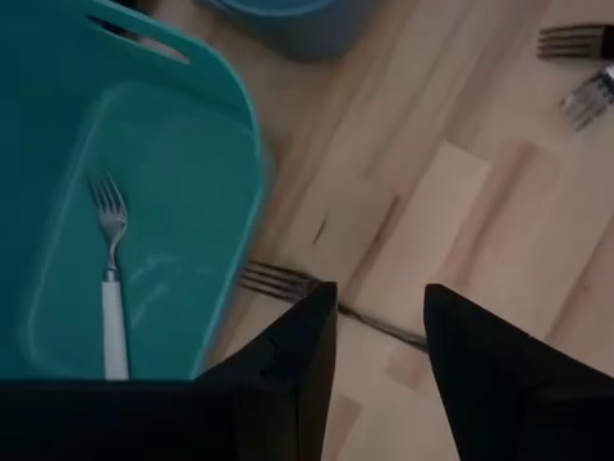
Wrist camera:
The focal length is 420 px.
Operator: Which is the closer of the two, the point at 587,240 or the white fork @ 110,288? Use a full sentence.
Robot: Of the point at 587,240 and the white fork @ 110,288, the camera is closer to the point at 587,240.
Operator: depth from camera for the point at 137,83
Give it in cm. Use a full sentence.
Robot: Along the camera's viewing axis, the point at 137,83 is 31.8 centimeters out.
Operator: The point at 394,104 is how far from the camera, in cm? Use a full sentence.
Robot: Measured from the camera, the point at 394,104 is 29.7 centimeters away.
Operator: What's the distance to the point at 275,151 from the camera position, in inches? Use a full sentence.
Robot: Seen from the camera, the point at 275,151 lies at a depth of 12.3 inches.
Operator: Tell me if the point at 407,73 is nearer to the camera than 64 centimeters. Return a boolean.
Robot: True
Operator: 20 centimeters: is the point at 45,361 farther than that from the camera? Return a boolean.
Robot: True
